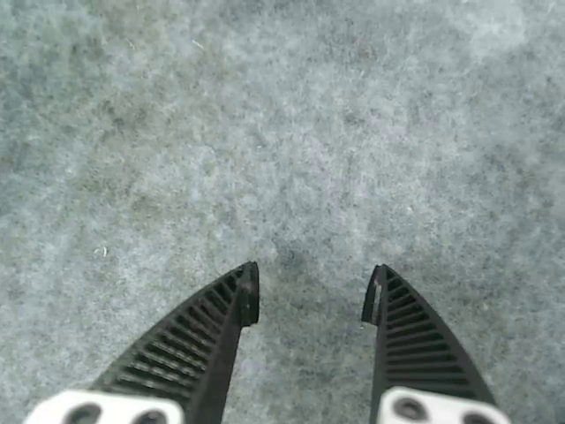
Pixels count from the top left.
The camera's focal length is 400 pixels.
lens-to-point at (x=389, y=89) distance (cm)	14
lens-to-point at (x=20, y=76) distance (cm)	14
lens-to-point at (x=382, y=199) distance (cm)	14
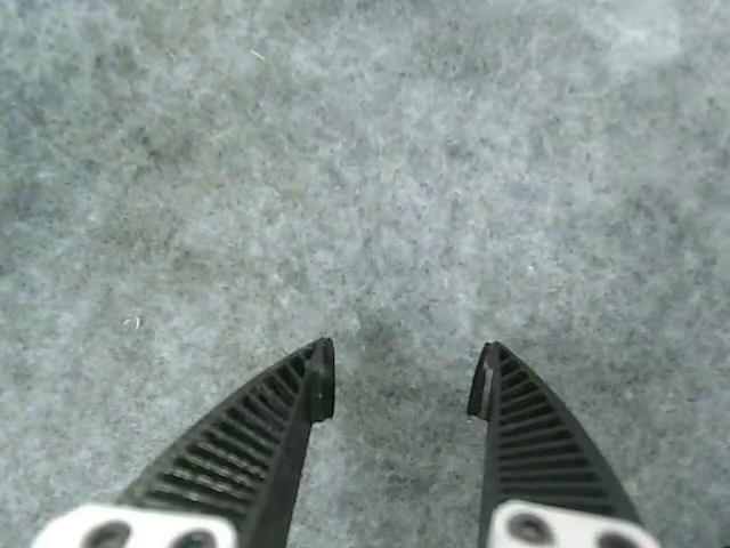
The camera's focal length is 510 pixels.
lens-to-point at (x=402, y=400) distance (cm)	13
lens-to-point at (x=389, y=59) distance (cm)	14
lens-to-point at (x=299, y=212) distance (cm)	14
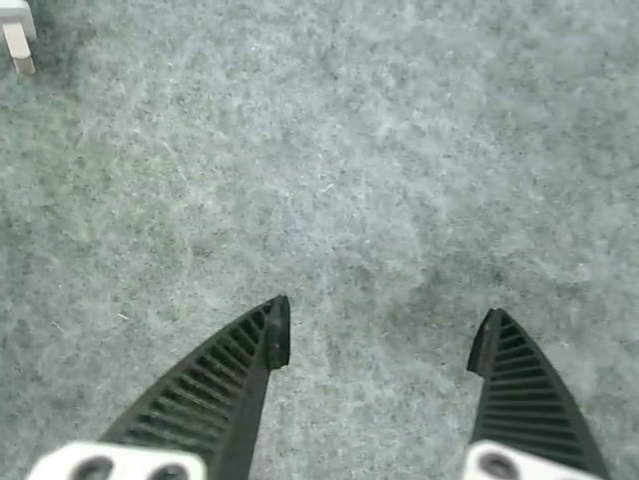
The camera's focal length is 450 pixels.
lens-to-point at (x=278, y=354) distance (cm)	12
lens-to-point at (x=63, y=359) distance (cm)	17
lens-to-point at (x=594, y=346) distance (cm)	18
